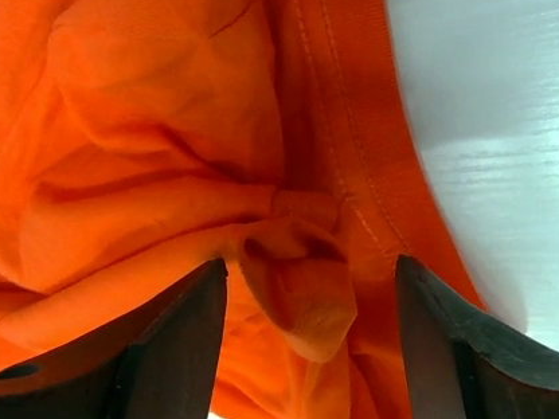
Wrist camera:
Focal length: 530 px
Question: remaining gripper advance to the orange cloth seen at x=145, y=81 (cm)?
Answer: 4.0 cm

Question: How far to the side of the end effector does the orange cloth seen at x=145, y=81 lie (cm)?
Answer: left: 4.6 cm

